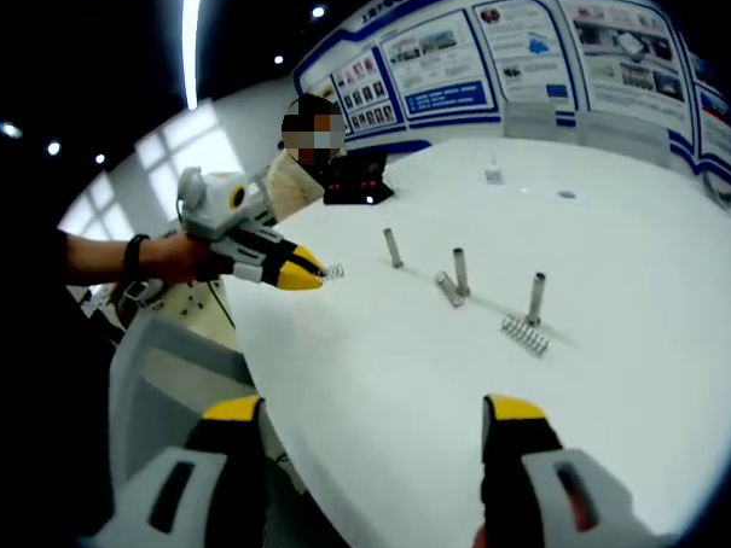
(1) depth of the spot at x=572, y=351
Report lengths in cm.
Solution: Its depth is about 16.4 cm.
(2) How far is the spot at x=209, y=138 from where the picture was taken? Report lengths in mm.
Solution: 3189 mm or so.
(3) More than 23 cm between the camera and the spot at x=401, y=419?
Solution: No
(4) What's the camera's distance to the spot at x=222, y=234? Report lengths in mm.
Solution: The spot at x=222, y=234 sits about 247 mm away.
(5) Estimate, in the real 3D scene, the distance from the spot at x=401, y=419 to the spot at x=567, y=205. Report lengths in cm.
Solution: Roughly 44.4 cm in a straight line.
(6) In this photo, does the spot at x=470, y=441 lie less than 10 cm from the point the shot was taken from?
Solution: No
